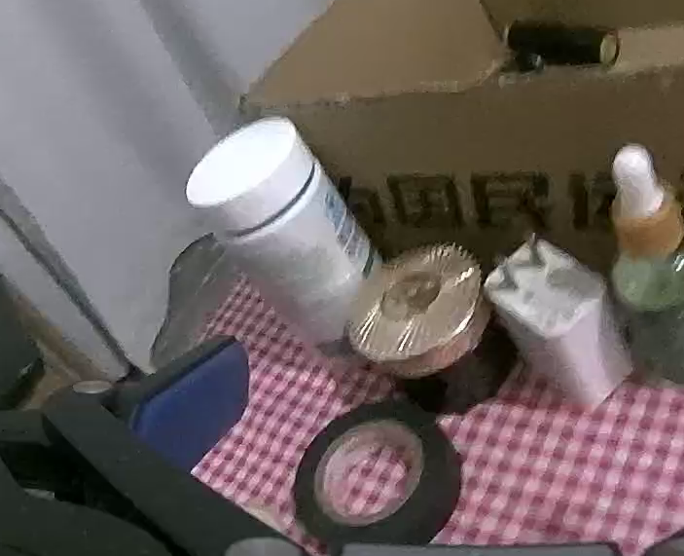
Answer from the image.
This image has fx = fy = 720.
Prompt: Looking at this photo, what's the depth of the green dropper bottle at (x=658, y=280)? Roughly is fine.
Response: Its depth is about 21 cm.

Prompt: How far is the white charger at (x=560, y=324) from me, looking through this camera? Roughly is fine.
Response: 23 cm.

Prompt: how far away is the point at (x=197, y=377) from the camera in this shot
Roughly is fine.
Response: Roughly 11 cm from the viewpoint.

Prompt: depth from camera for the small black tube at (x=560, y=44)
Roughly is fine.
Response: Close to 41 cm.

